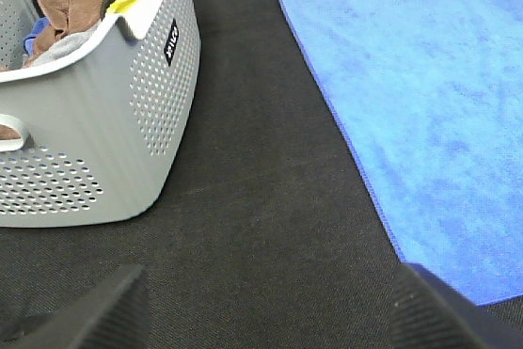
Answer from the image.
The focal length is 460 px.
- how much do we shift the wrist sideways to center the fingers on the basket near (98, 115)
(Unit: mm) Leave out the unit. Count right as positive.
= -127
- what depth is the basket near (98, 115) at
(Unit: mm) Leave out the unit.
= 355
